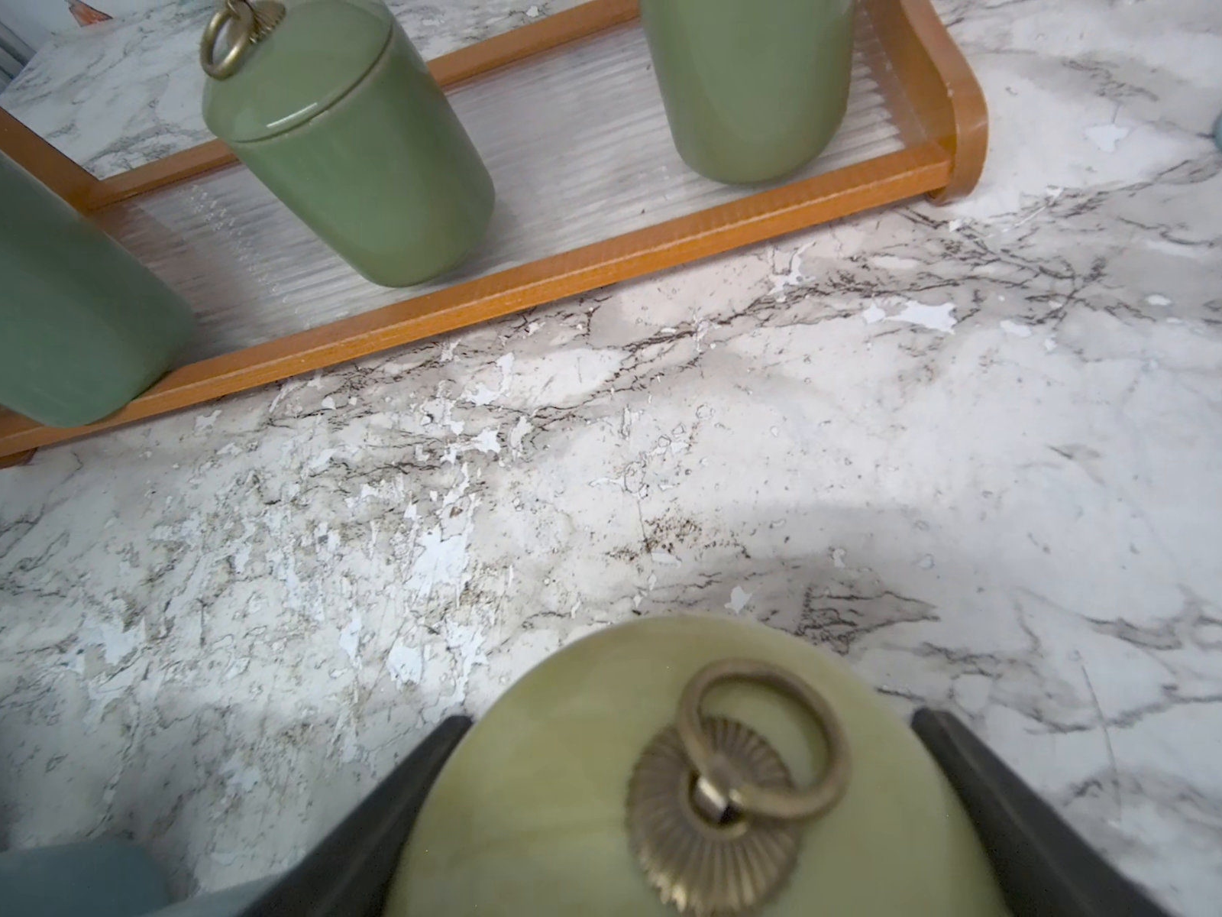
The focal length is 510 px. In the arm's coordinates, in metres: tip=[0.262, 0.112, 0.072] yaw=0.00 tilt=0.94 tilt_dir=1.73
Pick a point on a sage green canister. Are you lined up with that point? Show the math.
Sage green canister: pixel (325, 103)
Spot straight below the gripper: (686, 747)
Offset right in the picture ≈ -0.112 m
Offset up in the picture ≈ 0.170 m
Picture right, in the arm's axes = (cos(yaw), sin(yaw)) = (cos(0.00), sin(0.00)) = (1.000, 0.000)
Picture up, in the arm's axes = (-sin(yaw), cos(yaw)) = (0.000, 1.000)
Move = offset right * picture right + offset up * picture up = -0.112 * (1.000, 0.000) + 0.170 * (0.000, 1.000) = (-0.112, 0.170) m
Goal = tip + move = (0.262, 0.112) + (-0.112, 0.170) = (0.150, 0.282) m
Length of the move = sqrt((-0.112)^2 + 0.170^2) = 0.204 m
Lined up (within 0.02 m)? 0.204 >= 0.02, so no
